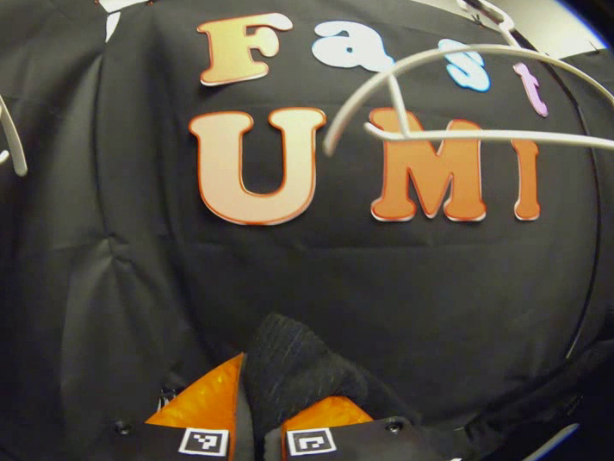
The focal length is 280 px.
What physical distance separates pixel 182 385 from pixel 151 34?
1322 millimetres

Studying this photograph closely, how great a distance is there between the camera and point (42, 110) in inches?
14.01

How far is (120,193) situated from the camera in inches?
23.96

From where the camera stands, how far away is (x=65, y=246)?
464mm

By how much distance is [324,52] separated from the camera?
0.612 m

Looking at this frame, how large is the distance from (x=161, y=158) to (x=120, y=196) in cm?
16.6

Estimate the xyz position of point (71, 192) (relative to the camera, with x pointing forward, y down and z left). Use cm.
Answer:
(48.6, -10.7, 57.0)

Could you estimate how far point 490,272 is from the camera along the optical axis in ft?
2.093

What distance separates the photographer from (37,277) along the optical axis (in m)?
0.378

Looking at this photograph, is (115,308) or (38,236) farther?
(115,308)

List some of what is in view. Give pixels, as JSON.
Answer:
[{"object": "black garment", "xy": [302, 362]}]

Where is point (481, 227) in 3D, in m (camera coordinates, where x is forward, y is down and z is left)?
(0.629, -0.006, -0.471)

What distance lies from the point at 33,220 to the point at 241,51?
0.725 metres

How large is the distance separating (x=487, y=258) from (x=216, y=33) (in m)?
1.055

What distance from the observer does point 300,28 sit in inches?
24.04

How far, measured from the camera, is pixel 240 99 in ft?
1.986

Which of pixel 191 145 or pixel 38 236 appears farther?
pixel 191 145
